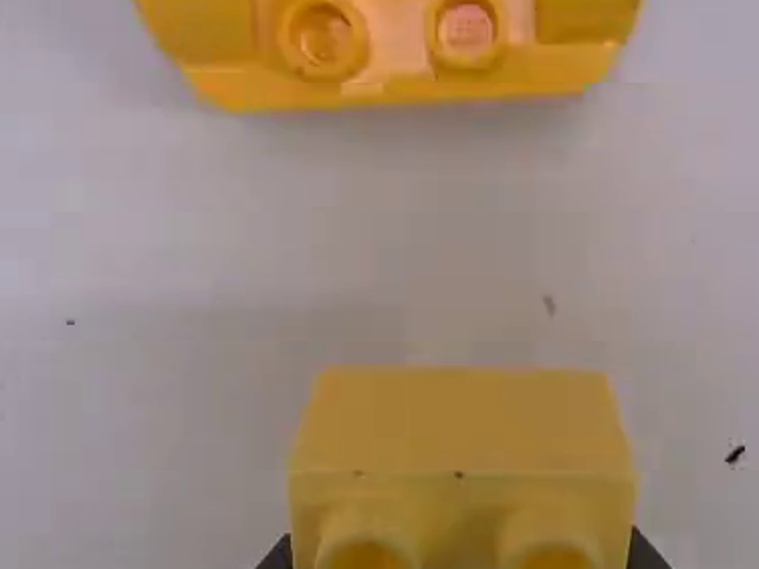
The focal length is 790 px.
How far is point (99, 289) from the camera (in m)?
0.118
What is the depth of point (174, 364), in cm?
12.0
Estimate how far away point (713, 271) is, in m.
0.115
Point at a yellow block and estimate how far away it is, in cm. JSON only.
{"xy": [463, 499], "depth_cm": 7.5}
